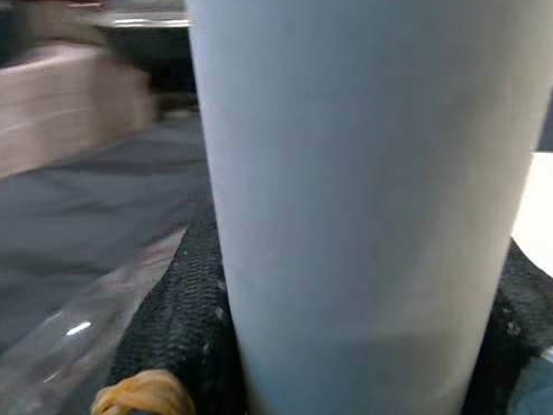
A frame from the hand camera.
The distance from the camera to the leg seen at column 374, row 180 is 51 mm.
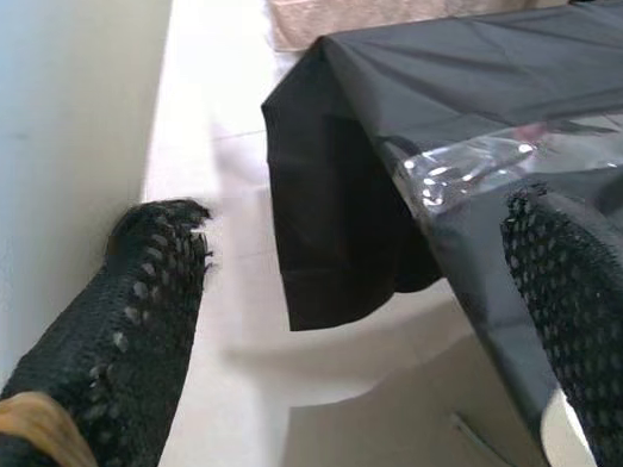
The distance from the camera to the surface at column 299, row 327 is 850 mm.
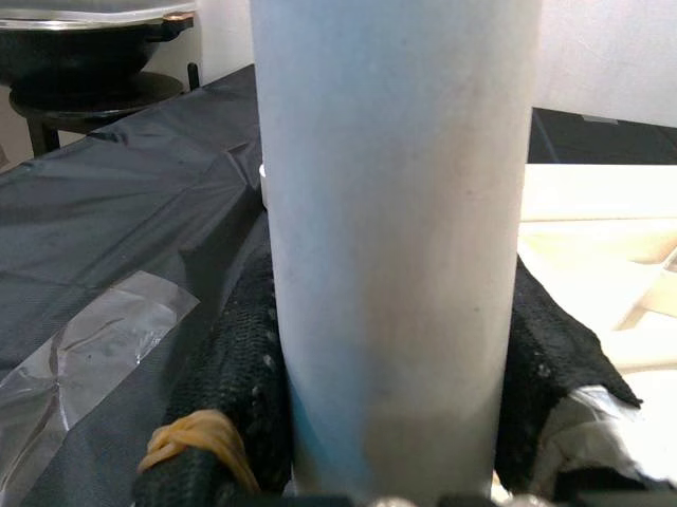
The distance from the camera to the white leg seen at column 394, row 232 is 52 mm.
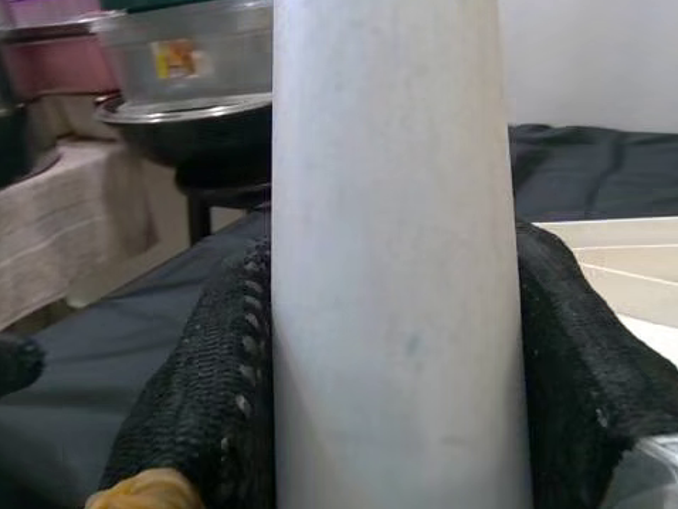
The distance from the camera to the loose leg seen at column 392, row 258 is 66 mm.
